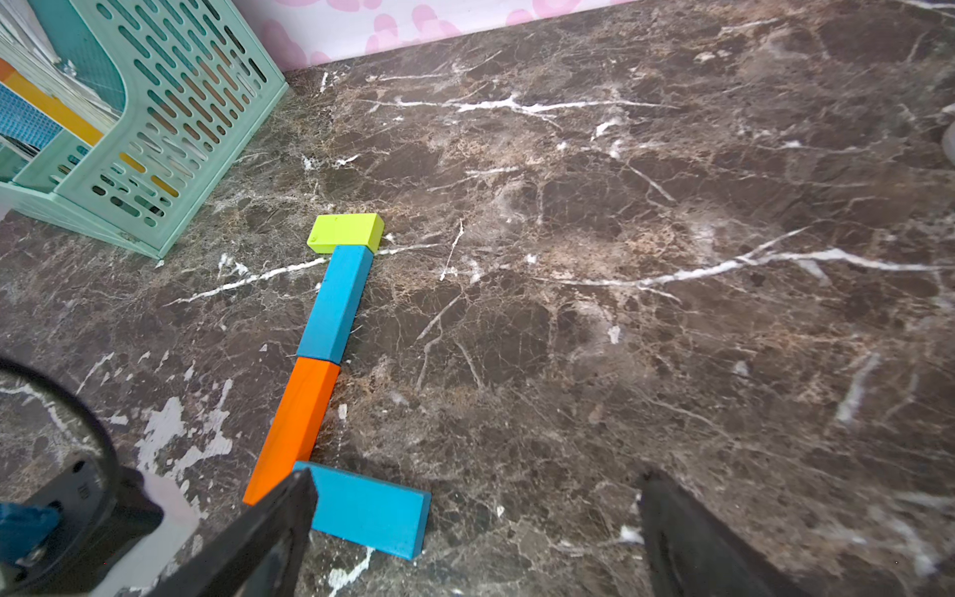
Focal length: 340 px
Quick one: lateral offset from the jaws to the teal blue block at (x=373, y=513)? Probably 2.3 inches to the left.
Move the jaws to point at the yellow block at (x=349, y=229): how far each way? Slide 4.3 inches to the left and 0.4 inches up.
Could you work out how far sideways the hand must move to line up with the orange block at (x=293, y=434)? Close to 4.7 inches to the left.
What's the along-axis gap between the gripper tips and the teal blue block at (x=373, y=513)? The teal blue block at (x=373, y=513): 2.2 inches.
How far does the arm still need to advance before the fingertips are even with the yellow block at (x=349, y=229)? 8.5 inches in the pointing direction.
